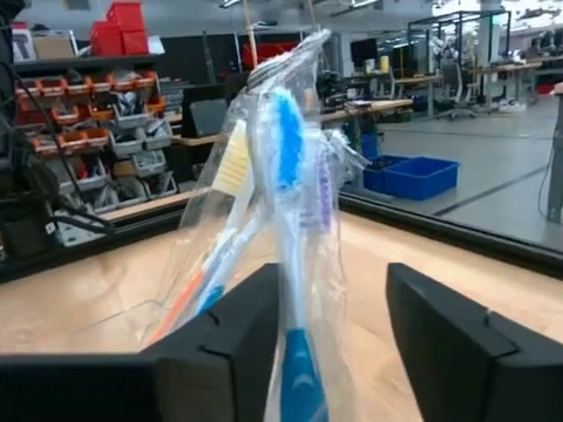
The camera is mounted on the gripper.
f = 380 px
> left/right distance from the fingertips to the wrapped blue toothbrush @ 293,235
Left by 1.1cm
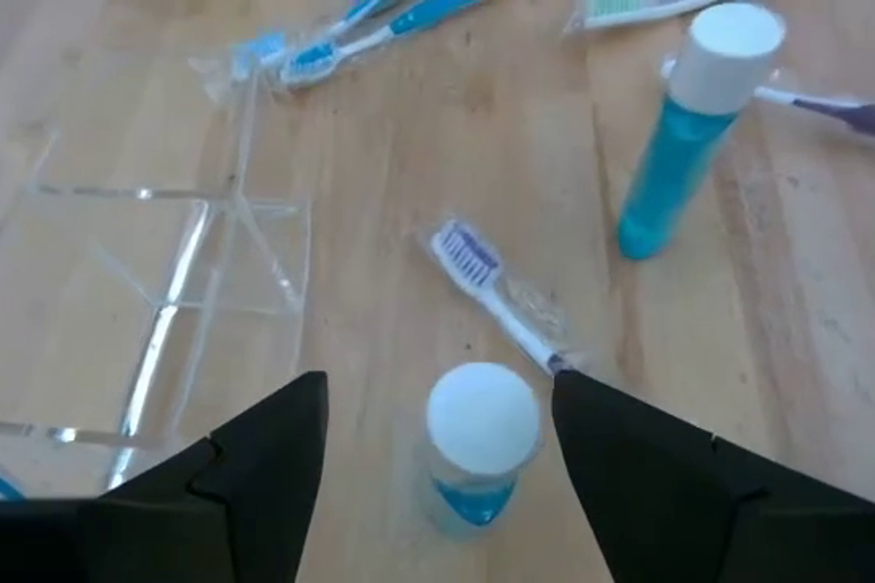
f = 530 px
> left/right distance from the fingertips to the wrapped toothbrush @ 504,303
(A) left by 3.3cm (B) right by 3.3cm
(B)
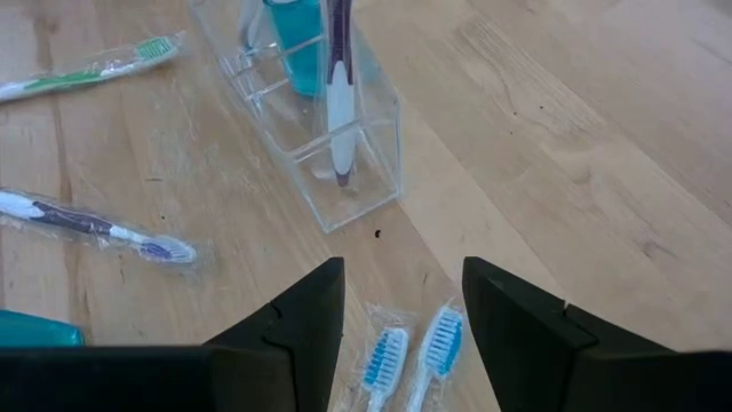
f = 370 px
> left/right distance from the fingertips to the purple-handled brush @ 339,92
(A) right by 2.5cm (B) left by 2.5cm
(B)
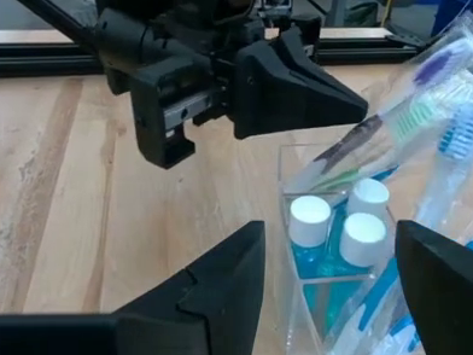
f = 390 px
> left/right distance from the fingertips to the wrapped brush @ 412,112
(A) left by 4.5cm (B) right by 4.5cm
(B)
